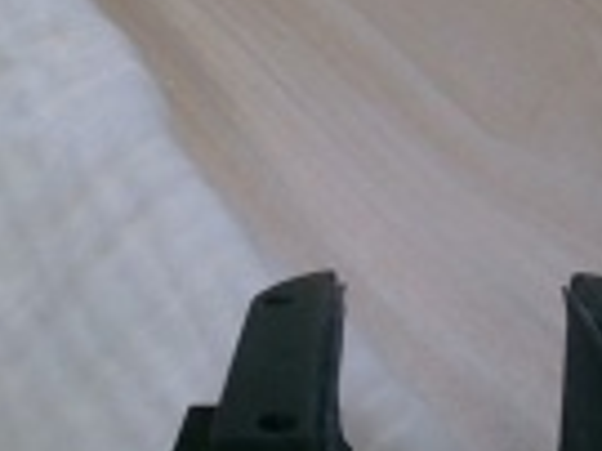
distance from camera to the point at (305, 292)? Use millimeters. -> around 94 mm
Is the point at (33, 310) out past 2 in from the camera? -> yes
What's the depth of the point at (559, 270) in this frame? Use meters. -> around 0.139 m
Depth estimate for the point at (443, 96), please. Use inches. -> around 6.3 in
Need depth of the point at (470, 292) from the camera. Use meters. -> around 0.140 m
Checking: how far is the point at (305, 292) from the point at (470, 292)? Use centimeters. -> around 5.2 cm
